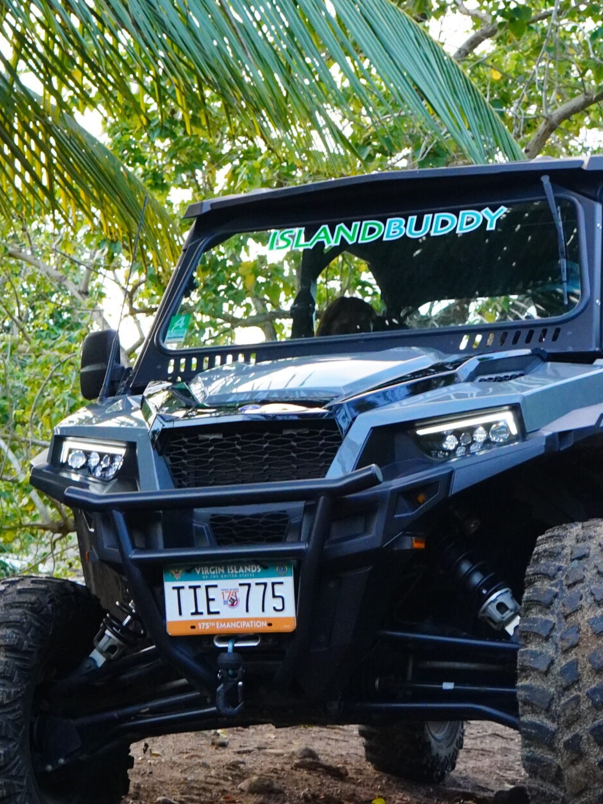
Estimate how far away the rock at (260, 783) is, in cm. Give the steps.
Endpoints: (238, 786), (280, 787)
Physical span ≈ 18.6 cm
Apparent span = sqrt((280 - 238)^2 + (787 - 786)^2) = 42 px
Focal length ≈ 1400 px
Distance from the camera = focal length * physical span / apparent span = 1400 * 18.6 / 42 = 620.0 cm
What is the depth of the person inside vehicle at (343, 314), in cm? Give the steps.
Endpoints: (319, 322), (377, 317)
Physical span ≈ 20.7 cm
Apparent span = sqrt((377 - 319)^2 + (322 - 317)^2) = 58 px
Distance from the camera = focal length * physical span / apparent span = 1400 * 20.7 / 58 = 499.7 cm
